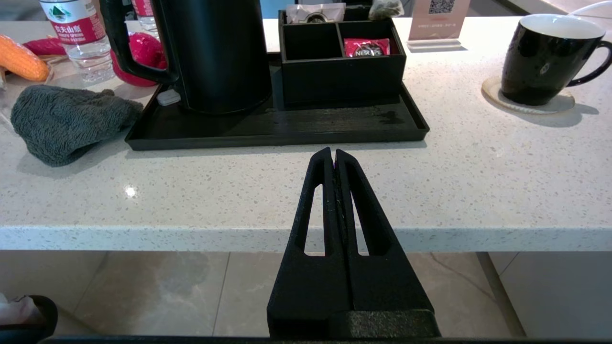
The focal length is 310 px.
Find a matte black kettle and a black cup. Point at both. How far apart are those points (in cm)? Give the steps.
Matte black kettle: at (220, 53), depth ≈ 35.8 cm
Black cup: at (540, 57), depth ≈ 38.0 cm
Difference across the image ≈ 39.4 cm
Depth difference = 38.0 - 35.8 = 2.2 cm
Total distance = sqrt(difference across the image^2 + depth difference^2) = sqrt(39.4^2 + 2.2^2) = 39.5 cm
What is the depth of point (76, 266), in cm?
117.0
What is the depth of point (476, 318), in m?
1.030
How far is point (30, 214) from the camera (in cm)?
29.6
